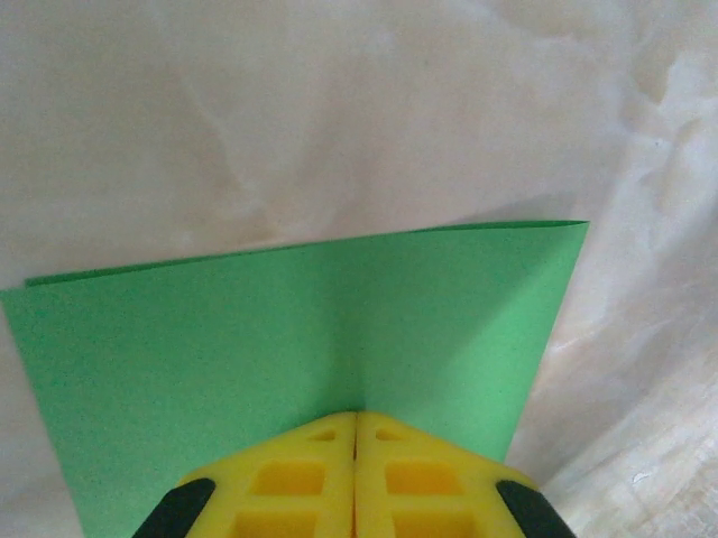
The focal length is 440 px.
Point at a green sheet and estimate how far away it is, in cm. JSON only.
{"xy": [165, 367], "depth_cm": 6.7}
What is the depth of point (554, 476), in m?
0.16
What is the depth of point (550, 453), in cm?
14.5
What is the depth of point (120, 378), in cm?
6.4
